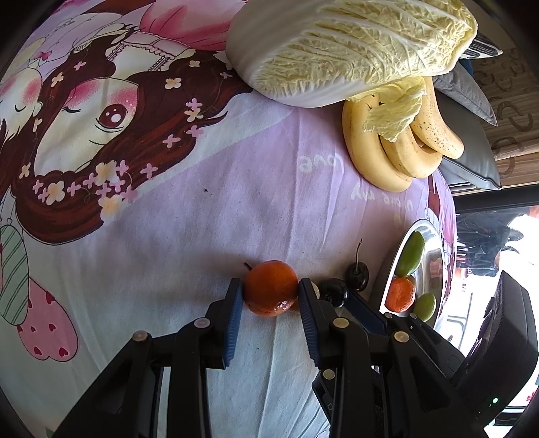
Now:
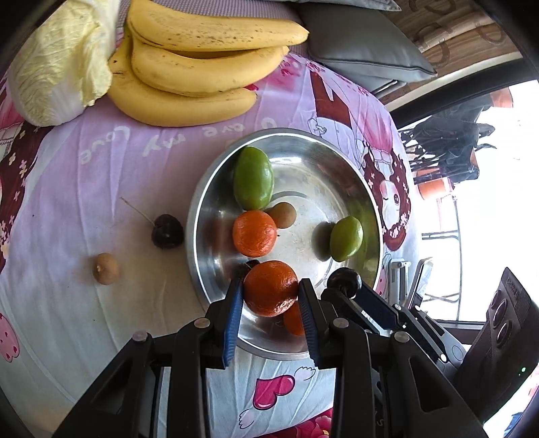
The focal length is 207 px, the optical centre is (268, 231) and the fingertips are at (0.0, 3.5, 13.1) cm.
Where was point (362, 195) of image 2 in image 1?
[439, 280]
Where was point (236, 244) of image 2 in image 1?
[388, 301]
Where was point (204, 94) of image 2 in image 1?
[407, 174]
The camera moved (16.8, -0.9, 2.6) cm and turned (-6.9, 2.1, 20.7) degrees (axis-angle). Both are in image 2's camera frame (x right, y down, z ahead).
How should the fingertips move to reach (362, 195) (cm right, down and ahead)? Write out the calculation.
Same point in image 1: (439, 280)
Lens distortion: too large to triangulate
Depth by eye ~ 24.8 cm
Right of the camera ~ 12.2 cm
Down from the camera ~ -4.7 cm
Offset = (right, down, depth) - fingertips = (12.2, -4.7, 24.8) - (0.0, 3.5, 13.1) = (12.2, -8.2, 11.7) cm
Between the fingers? no
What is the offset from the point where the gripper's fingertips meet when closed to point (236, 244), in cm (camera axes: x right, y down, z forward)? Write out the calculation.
Same point in image 1: (388, 301)
Lens distortion: too large to triangulate
Depth by eye ~ 17.4 cm
Right of the camera = (x - centre x) * depth / focal length = (236 - 268) * 17.4 / 207 = -2.7 cm
Down from the camera = (y - centre y) * depth / focal length = (244 - 231) * 17.4 / 207 = 1.1 cm
Offset = (right, down, depth) - fingertips = (-2.7, 1.1, 17.4) - (0.0, 3.5, 13.1) = (-2.7, -2.4, 4.3) cm
Between the fingers? no
